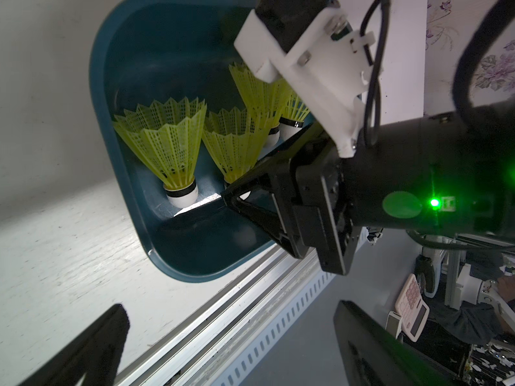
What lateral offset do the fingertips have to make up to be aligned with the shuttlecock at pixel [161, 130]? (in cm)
left by 4.4cm
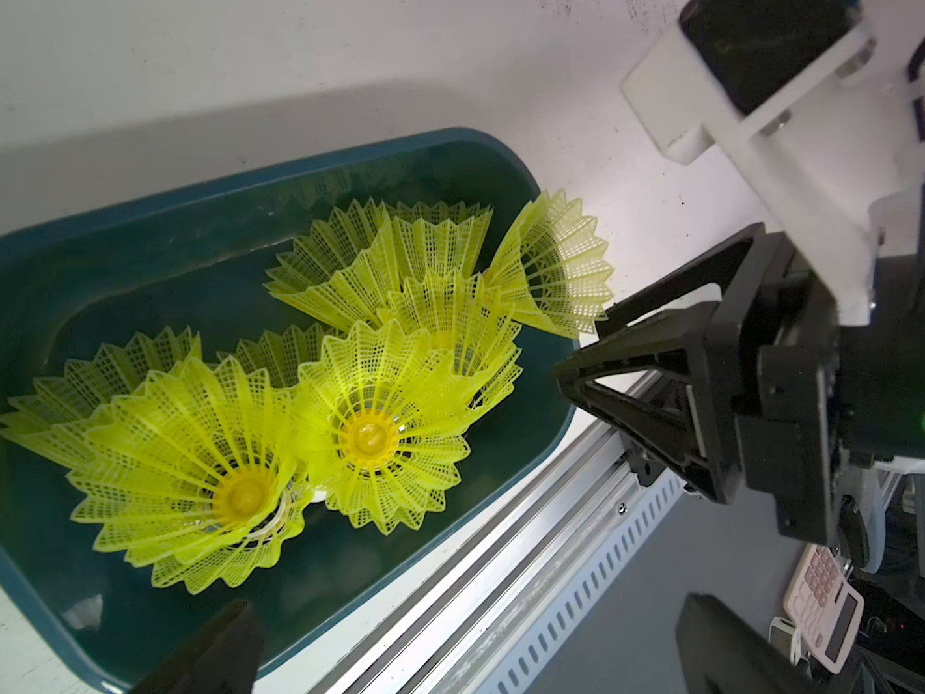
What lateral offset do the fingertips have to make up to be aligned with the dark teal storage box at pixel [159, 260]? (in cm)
left by 13.3cm
